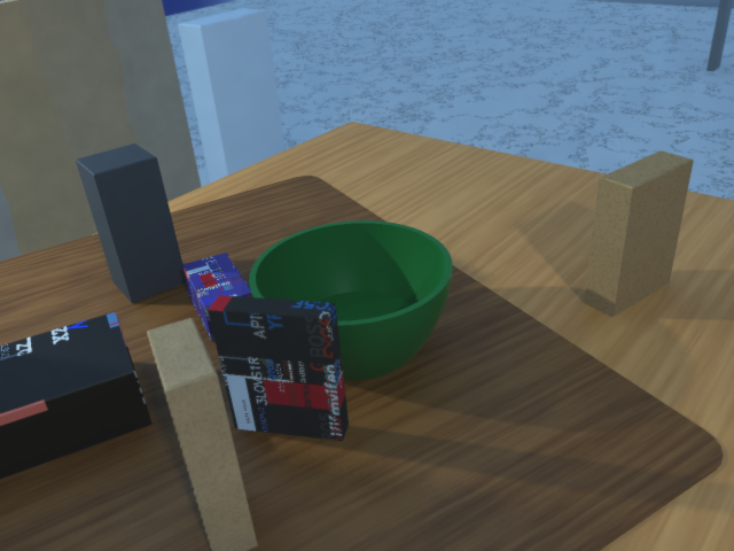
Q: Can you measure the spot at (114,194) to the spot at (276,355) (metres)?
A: 0.17
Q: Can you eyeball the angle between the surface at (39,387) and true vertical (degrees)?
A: 90
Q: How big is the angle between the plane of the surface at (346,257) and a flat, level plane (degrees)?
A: 72
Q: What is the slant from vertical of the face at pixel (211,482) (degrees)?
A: 0
